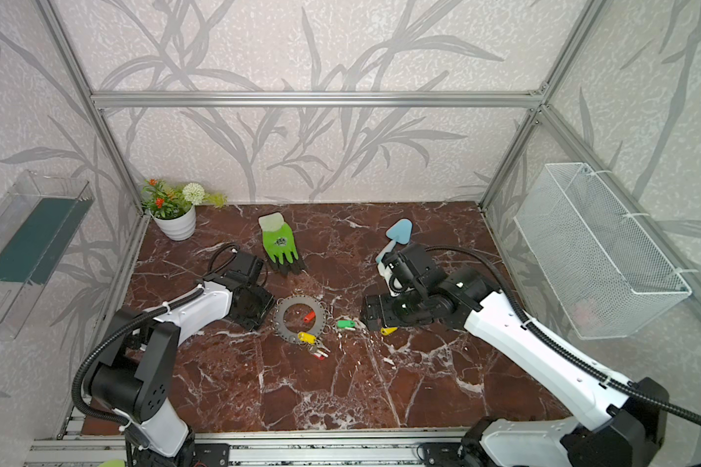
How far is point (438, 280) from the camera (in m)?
0.590
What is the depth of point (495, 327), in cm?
48.8
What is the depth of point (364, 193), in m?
1.246
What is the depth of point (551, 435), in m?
0.510
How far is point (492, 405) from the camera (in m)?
0.829
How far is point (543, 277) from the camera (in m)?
0.821
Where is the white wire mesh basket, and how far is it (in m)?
(605, 269), 0.651 m
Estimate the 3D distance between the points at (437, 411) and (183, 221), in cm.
82.0
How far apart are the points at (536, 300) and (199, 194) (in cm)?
100.6
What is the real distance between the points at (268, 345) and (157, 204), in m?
0.500
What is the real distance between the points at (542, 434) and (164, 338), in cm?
55.8
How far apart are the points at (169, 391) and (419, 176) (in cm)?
99.0
